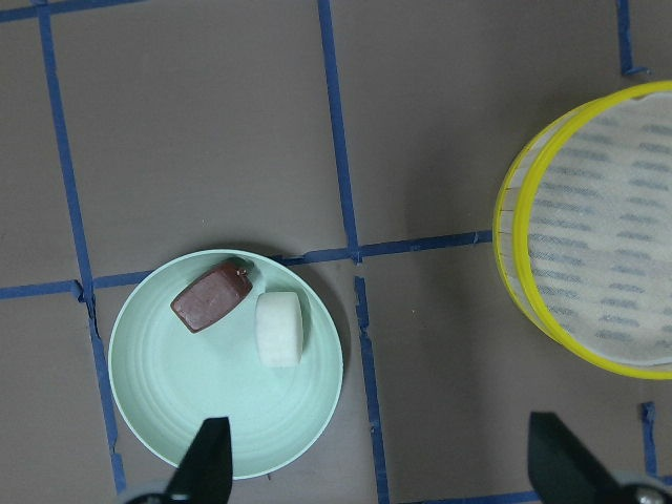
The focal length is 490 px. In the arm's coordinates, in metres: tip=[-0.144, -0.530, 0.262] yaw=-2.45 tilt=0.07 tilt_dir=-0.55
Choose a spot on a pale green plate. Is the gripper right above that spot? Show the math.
Pale green plate: at (175, 378)
Spot straight below the gripper: (363, 305)
Offset right in the picture ≈ -0.170 m
Offset up in the picture ≈ -0.063 m
Picture right, in the arm's axes = (cos(yaw), sin(yaw)) = (cos(-2.45), sin(-2.45)) = (-0.770, -0.638)
Picture up, in the arm's axes = (-sin(yaw), cos(yaw)) = (0.638, -0.770)
Move = offset right * picture right + offset up * picture up = -0.170 * (-0.770, -0.638) + (-0.063) * (0.638, -0.770) = (0.091, 0.157) m
New position = tip + move = (-0.144, -0.530) + (0.091, 0.157) = (-0.053, -0.373) m
Length of the move = sqrt(0.091^2 + 0.157^2) = 0.181 m
Lined up (within 0.02 m)? 0.181 >= 0.02, so no
